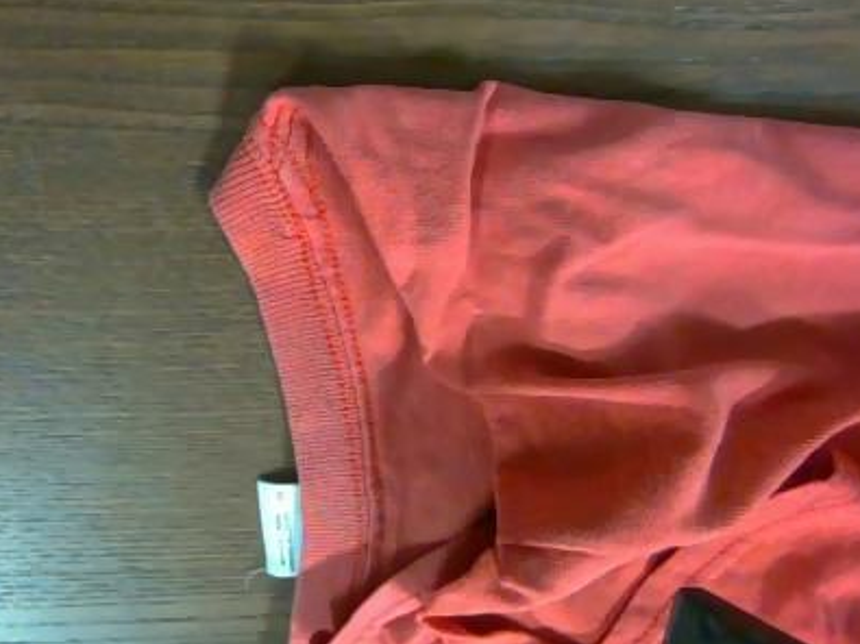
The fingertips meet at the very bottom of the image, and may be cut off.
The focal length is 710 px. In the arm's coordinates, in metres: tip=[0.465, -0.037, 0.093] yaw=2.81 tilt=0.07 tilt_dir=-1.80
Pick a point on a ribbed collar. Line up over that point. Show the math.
Ribbed collar: pixel (316, 360)
Spot straight below the gripper: (328, 369)
Offset right in the image ~ -0.003 m
Offset up in the image ~ 0.003 m
Image right, in the arm's axes = (cos(yaw), sin(yaw)) = (cos(2.81), sin(2.81)) = (-0.946, 0.326)
Image up, in the arm's axes = (-sin(yaw), cos(yaw)) = (-0.326, -0.946)
Move = offset right * image right + offset up * image up = -0.003 * (-0.946, 0.326) + 0.003 * (-0.326, -0.946) = (0.002, -0.004) m
Goal = tip + move = (0.465, -0.037) + (0.002, -0.004) = (0.467, -0.041) m
Distance to move = sqrt(0.002**2 + (-0.004)**2) = 0.004 m
Lined up before moving (within 0.02 m)? 0.004 < 0.02, so yes
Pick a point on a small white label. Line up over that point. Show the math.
Small white label: pixel (279, 521)
Spot straight below the gripper: (328, 369)
Offset right in the image ~ -0.014 m
Offset up in the image ~ -0.049 m
Image right, in the arm's axes = (cos(yaw), sin(yaw)) = (cos(2.81), sin(2.81)) = (-0.946, 0.326)
Image up, in the arm's axes = (-sin(yaw), cos(yaw)) = (-0.326, -0.946)
Move = offset right * image right + offset up * image up = -0.014 * (-0.946, 0.326) + (-0.049) * (-0.326, -0.946) = (0.029, 0.042) m
Goal = tip + move = (0.465, -0.037) + (0.029, 0.042) = (0.494, 0.005) m
Distance to move = sqrt(0.029**2 + 0.042**2) = 0.051 m
Lined up before moving (within 0.02 m)? 0.051 >= 0.02, so no
